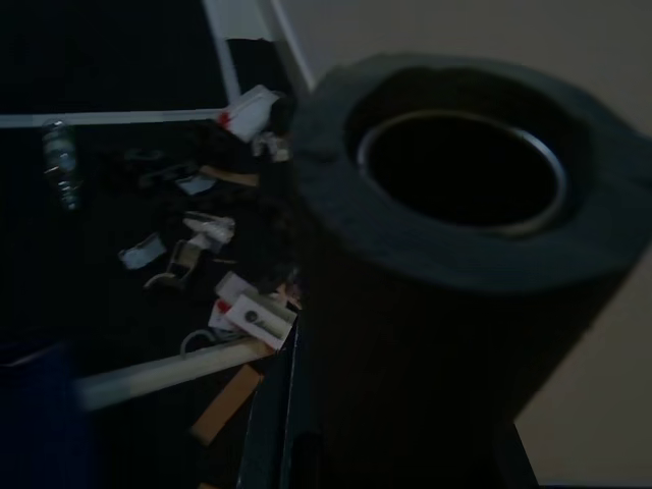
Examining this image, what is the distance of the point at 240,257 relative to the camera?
2.752 feet

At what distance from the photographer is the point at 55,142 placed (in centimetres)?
84.6

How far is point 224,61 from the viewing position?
112.5cm

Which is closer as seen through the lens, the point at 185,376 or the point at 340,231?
the point at 340,231

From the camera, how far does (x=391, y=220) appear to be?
38mm

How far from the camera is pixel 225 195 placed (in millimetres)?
885

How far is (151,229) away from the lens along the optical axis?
82.7 cm

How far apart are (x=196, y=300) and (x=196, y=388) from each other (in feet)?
0.52

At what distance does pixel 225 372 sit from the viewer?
0.74 meters

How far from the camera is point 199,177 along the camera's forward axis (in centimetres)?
89.9

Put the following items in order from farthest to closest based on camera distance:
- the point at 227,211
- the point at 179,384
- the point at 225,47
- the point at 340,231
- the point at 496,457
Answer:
1. the point at 225,47
2. the point at 227,211
3. the point at 179,384
4. the point at 496,457
5. the point at 340,231

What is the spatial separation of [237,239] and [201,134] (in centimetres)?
26.3

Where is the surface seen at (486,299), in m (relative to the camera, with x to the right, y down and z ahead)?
(0.014, 0.005, 0.036)

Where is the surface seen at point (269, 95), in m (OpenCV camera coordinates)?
(-0.146, -0.384, 1.068)

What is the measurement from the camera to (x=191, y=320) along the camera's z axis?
2.498ft

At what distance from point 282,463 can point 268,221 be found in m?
0.84

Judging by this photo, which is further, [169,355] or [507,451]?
[169,355]

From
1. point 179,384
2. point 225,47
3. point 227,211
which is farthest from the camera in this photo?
point 225,47

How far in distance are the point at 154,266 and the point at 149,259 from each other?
0.02 m

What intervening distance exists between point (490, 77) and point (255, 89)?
1.11m

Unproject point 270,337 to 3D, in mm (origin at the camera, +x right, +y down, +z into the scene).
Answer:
(-99, 167, 744)

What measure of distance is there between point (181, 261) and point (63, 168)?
30.1cm

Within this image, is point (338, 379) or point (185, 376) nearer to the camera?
point (338, 379)
